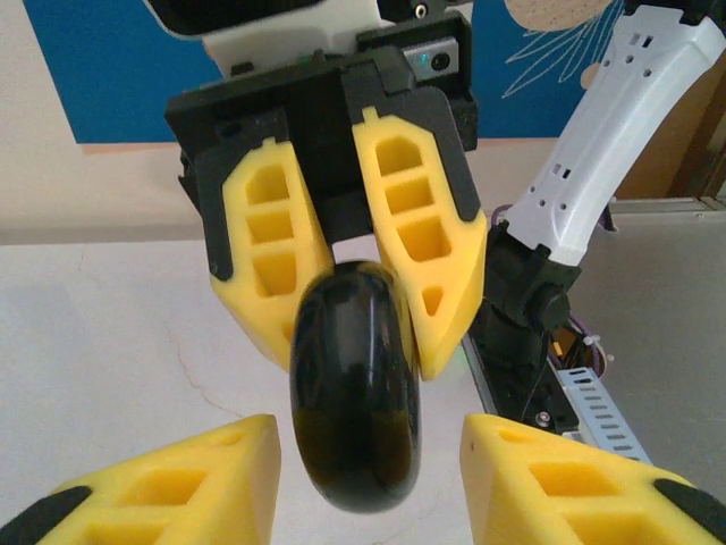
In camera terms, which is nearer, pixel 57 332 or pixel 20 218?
pixel 57 332

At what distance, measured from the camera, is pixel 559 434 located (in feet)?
1.332

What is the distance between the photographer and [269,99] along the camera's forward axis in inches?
4.95

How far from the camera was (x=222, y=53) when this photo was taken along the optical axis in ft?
0.438

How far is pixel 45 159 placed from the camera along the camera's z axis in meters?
0.632

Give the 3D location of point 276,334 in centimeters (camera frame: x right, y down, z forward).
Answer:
(-2.0, 1.5, 10.1)

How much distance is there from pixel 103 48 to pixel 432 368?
65.0 cm

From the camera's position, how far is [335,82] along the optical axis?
4.94 inches

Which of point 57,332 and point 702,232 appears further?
point 702,232

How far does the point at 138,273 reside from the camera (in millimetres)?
594

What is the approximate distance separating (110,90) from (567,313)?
0.620 metres

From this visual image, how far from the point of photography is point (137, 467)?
6.9cm

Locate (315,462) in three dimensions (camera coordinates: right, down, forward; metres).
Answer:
(-0.008, 0.032, 0.075)

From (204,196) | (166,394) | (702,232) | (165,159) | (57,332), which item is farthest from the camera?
(702,232)

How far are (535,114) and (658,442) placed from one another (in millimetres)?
457

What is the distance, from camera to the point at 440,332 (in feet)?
0.322

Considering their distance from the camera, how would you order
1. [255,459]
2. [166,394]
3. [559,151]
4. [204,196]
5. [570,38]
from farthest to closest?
[570,38] > [166,394] > [559,151] > [204,196] > [255,459]

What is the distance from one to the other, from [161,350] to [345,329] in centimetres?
47.1

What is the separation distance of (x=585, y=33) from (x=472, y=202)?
2.067ft

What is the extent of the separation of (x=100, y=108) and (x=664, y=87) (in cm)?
64.6

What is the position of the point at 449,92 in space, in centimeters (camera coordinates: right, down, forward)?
(2.8, -5.9, 14.8)

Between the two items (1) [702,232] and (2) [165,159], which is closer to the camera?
(2) [165,159]

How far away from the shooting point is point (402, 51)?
0.134m
